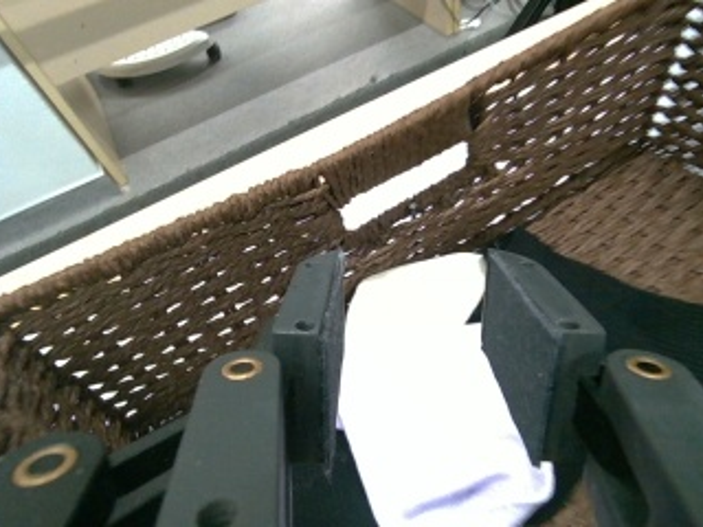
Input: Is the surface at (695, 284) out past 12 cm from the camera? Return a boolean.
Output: True
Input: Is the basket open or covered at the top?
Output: Open at the top
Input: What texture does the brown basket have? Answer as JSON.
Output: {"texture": "woven"}
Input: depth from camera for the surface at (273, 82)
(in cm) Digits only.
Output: 163.3
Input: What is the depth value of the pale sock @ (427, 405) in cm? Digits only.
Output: 20.6
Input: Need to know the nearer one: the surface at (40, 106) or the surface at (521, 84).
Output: surface at (521, 84)
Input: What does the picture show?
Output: A dark gripper is around a white piece of fabric inside a brown woven basket, with a grey floor and furniture in the background.
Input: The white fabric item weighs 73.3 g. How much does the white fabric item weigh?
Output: The white fabric item weighs 73.3 g.
